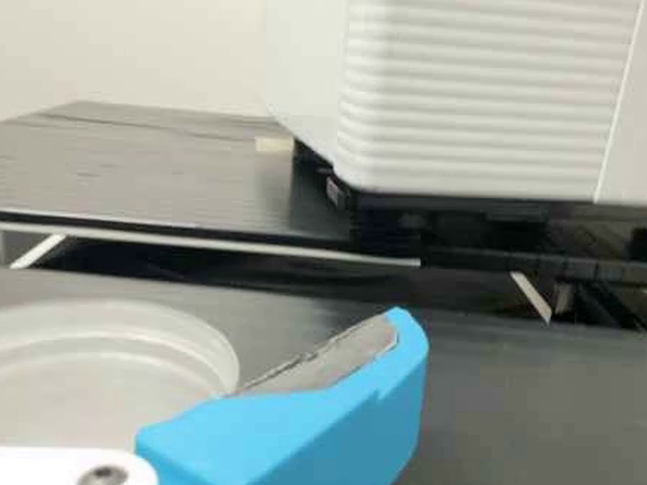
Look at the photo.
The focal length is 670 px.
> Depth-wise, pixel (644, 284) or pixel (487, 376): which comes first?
pixel (487, 376)
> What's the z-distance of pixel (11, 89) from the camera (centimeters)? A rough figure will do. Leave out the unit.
101
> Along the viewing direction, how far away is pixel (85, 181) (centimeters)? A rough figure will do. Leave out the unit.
47
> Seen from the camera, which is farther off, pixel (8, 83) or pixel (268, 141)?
pixel (8, 83)
